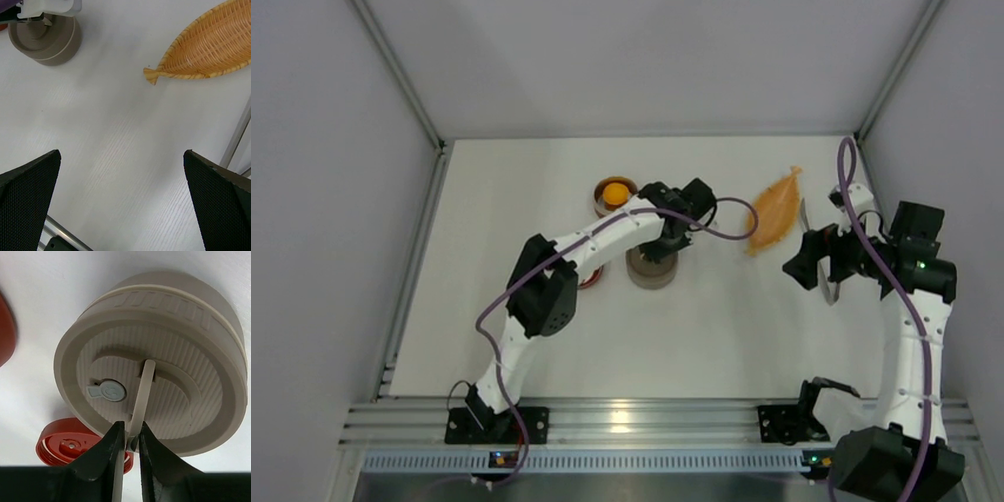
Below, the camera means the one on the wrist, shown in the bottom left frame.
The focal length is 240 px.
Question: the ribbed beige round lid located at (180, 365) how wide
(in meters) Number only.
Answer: 0.097

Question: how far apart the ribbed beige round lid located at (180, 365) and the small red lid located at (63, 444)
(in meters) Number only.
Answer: 0.211

